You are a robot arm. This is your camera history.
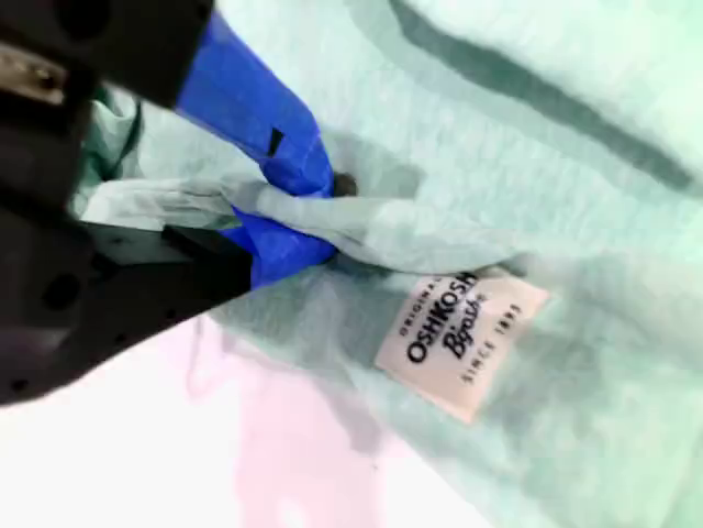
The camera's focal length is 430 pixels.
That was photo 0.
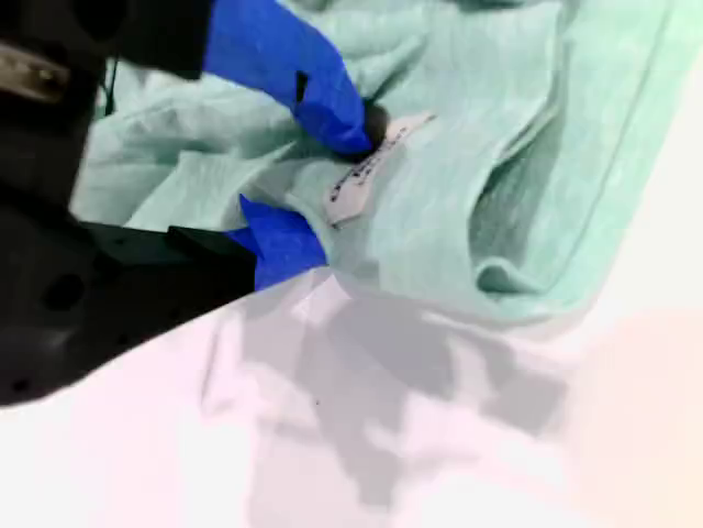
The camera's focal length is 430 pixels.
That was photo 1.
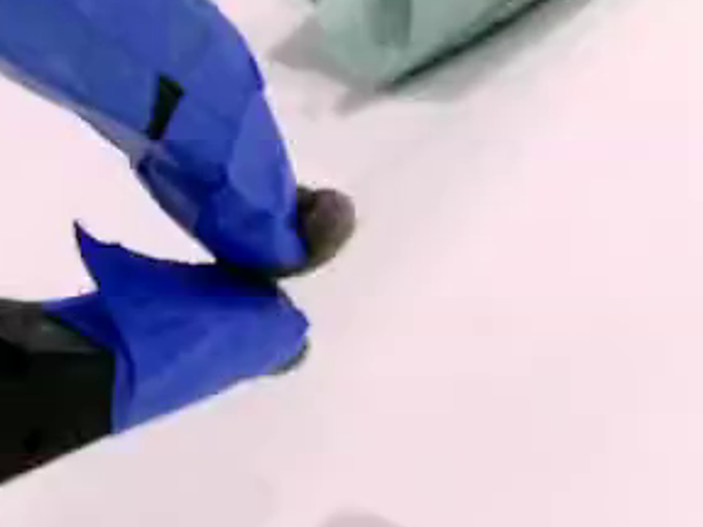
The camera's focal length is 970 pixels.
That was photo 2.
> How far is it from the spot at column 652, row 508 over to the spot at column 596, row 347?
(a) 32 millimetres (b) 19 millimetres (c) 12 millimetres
a
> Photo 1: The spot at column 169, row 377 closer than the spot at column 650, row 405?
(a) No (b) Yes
a
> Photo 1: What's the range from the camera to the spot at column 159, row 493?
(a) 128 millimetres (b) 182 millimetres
b
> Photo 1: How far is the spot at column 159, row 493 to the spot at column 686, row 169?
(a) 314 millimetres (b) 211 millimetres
b
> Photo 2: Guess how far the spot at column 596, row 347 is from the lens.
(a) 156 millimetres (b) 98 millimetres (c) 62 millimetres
a
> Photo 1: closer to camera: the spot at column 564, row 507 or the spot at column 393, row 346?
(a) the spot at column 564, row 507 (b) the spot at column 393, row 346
a
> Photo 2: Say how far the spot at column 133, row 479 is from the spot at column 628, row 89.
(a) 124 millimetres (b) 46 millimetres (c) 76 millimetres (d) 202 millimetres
a
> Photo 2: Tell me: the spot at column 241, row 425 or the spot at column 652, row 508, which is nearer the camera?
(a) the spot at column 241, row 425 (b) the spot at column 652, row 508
b
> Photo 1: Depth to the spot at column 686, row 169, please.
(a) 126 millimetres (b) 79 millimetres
b
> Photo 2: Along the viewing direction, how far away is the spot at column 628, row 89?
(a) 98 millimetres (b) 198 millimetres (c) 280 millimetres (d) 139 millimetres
b
